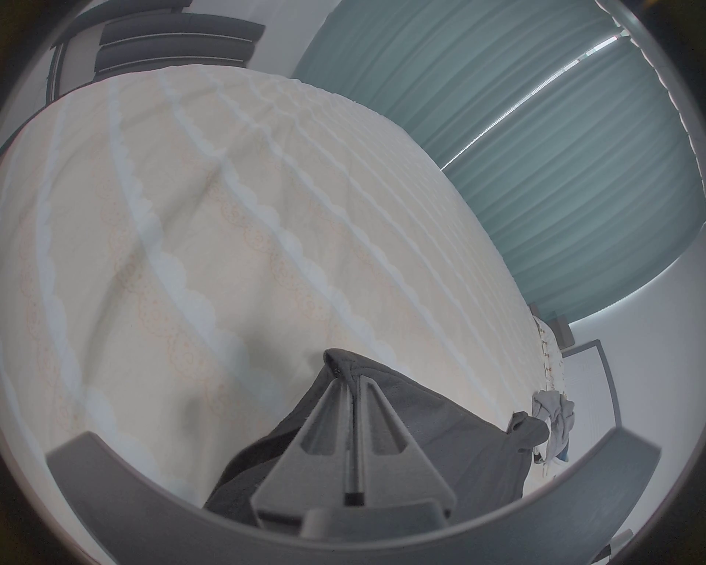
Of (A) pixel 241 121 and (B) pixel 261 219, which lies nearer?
(B) pixel 261 219

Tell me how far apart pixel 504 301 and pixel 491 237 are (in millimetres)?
937

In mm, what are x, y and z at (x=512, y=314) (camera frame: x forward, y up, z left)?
(537, -110, -560)

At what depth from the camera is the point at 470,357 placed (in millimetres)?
234

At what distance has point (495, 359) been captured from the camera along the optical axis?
29.4 centimetres

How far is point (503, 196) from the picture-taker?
39.66 inches

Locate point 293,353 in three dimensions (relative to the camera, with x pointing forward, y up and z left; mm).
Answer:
(110, -43, 35)

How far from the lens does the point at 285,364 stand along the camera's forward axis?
0.104 metres

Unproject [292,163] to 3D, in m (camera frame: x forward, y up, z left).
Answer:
(0.186, 0.132, 0.065)

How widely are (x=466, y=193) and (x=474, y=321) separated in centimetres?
124.0

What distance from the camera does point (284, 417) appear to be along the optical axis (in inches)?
3.53

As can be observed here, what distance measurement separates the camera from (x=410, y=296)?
0.206 metres

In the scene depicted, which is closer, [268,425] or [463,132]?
[268,425]

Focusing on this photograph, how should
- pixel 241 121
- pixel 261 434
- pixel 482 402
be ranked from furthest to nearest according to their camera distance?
pixel 482 402, pixel 241 121, pixel 261 434

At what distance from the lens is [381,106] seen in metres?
1.105

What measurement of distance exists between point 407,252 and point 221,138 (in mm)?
251

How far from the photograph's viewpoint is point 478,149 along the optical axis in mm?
951

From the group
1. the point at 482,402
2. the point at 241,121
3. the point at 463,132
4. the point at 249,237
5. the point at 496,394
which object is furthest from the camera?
the point at 463,132

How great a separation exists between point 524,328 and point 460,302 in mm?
679

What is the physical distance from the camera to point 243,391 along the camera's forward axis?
0.085m

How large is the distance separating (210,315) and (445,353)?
0.230 meters

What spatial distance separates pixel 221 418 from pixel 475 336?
13.28 inches

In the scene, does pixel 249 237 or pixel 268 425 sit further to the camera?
pixel 249 237
